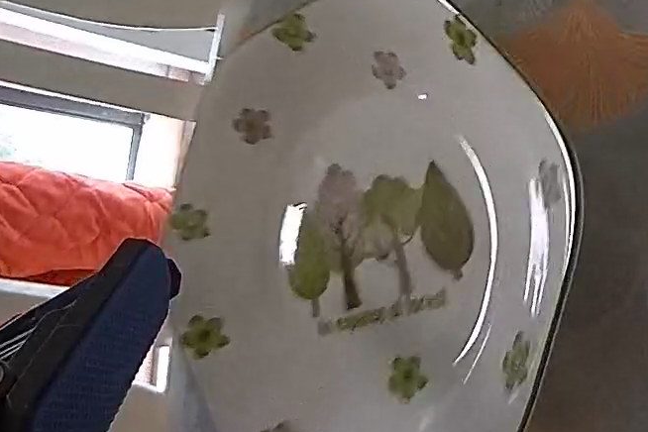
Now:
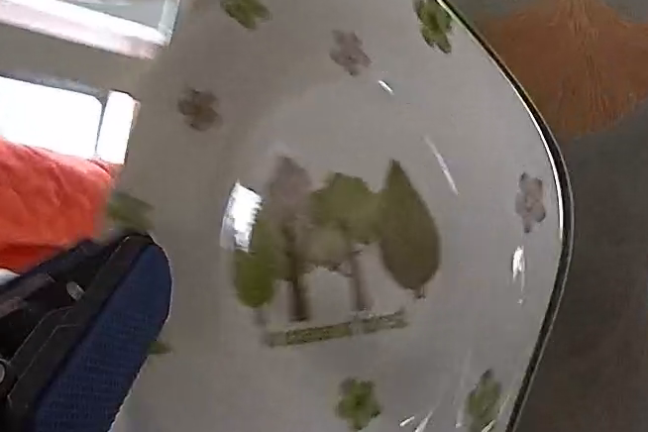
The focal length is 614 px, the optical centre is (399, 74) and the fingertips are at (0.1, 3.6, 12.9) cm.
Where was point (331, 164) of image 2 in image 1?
[375, 167]
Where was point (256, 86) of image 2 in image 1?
[304, 103]
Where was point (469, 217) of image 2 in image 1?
[497, 204]
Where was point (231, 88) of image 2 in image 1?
[281, 106]
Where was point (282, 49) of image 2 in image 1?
[327, 68]
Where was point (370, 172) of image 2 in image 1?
[410, 172]
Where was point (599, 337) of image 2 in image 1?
[614, 300]
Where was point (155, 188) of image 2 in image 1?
[212, 199]
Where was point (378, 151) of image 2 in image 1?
[416, 153]
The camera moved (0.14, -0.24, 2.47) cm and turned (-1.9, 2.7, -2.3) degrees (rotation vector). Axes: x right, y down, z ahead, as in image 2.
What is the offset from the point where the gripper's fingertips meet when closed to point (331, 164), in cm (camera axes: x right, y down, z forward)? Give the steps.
Same point in image 1: (375, 167)
Lens distortion: small
Corrected for the turn = (375, 167) rotated by (1.9, -2.7, 2.3) degrees = (343, 145)
Shift in y = 145 - 164 = -19 px
Pixels from centre = 145 - 74 = 71 px
Depth = (focal length × move down - pixels from centre × move ahead) / shift = (614 × (-0.24) - 71 × 2.47) / (-19) = (-147.36 - 175.37) / (-19) = -322.73 / (-19) = 17.0 cm
Right of the camera = (x - centre x) × depth / focal length = (331 - 399) × 17.0 / 614 = -1.9 cm
Down from the camera = (y - centre y) × depth / focal length = (164 - 74) × 17.0 / 614 = 2.5 cm
Offset = (right, down, depth) - fingertips = (-1.9, 2.5, 17.0) - (0.1, 3.6, 12.9) = (-2.0, -1.1, 4.1) cm
Between the fingers? no
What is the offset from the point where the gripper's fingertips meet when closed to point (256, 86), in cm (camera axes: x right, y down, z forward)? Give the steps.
Same point in image 1: (304, 103)
Lens distortion: too large to triangulate
Estimated depth ≈ 19.0 cm
Right of the camera = (x - centre x) × depth / focal length = (256 - 399) × 19.0 / 614 = -4.4 cm
Down from the camera = (y - centre y) × depth / focal length = (86 - 74) × 19.0 / 614 = 0.4 cm
Offset = (right, down, depth) - fingertips = (-4.4, 0.4, 19.0) - (0.1, 3.6, 12.9) = (-4.5, -3.2, 6.1) cm
Between the fingers? no
